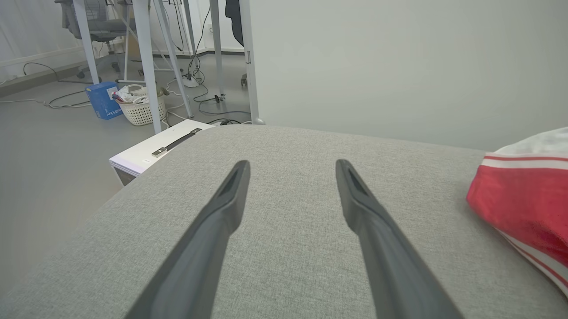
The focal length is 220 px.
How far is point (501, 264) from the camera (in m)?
0.185
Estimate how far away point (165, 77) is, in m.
2.098
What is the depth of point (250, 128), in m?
0.442
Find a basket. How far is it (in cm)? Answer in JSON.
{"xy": [136, 112], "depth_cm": 120.0}
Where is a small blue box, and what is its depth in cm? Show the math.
Location: (99, 91)
Opposite edges: (100, 83), (110, 118)
Size in pixels = √((110 − 100)² + (118 − 83)²) = 36 px
True size ≈ 21.6 cm
Depth = focal length × true size ÷ size in pixels = 220 × 21.6 ÷ 36 = 132.0 cm
